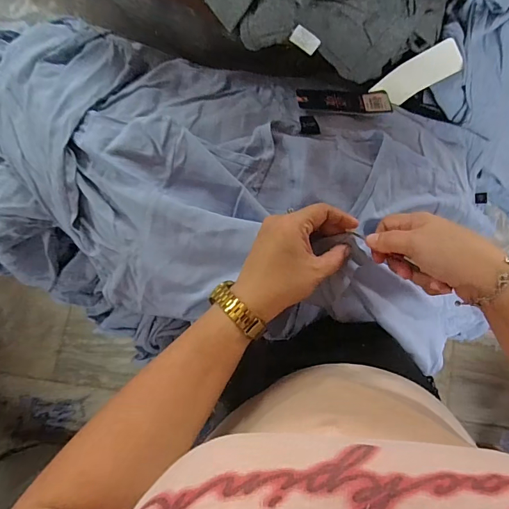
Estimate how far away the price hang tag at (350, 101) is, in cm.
49.8
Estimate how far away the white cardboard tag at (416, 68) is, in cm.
50.1
